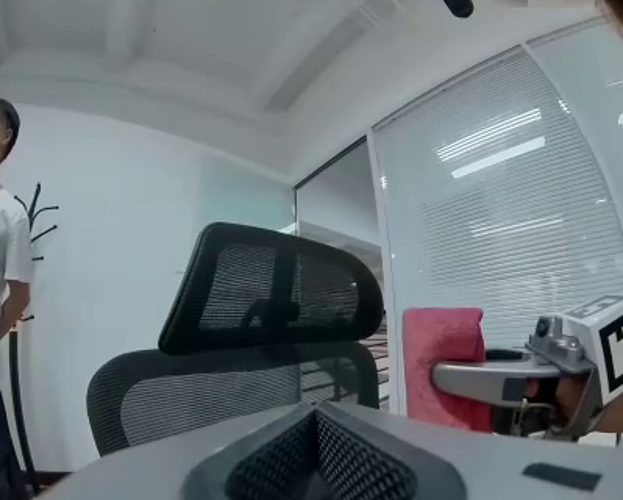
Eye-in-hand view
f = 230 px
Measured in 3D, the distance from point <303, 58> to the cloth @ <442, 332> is 254.7 centimetres.
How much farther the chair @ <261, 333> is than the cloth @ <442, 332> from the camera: 15.1 centimetres.
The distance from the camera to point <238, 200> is 183.5 centimetres.
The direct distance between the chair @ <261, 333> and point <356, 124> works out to 177.0 centimetres.
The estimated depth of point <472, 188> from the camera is 99.8 centimetres.
